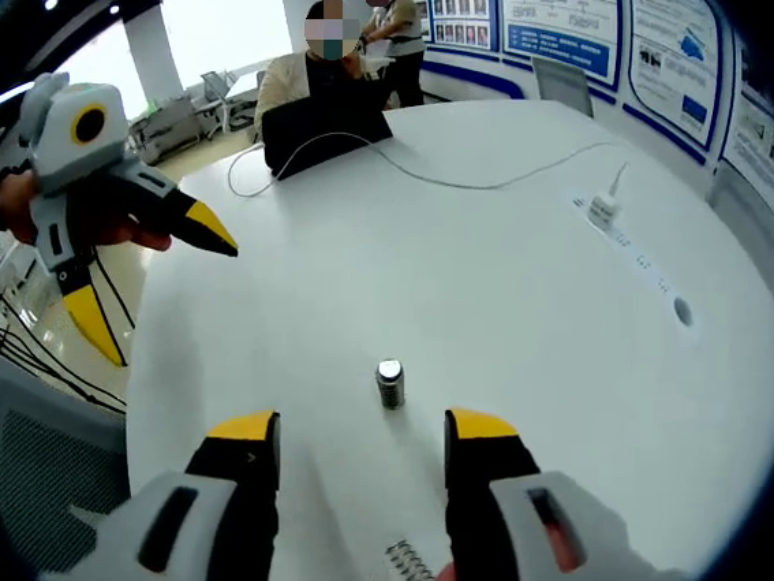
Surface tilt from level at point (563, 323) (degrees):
0 deg
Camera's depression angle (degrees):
51 deg
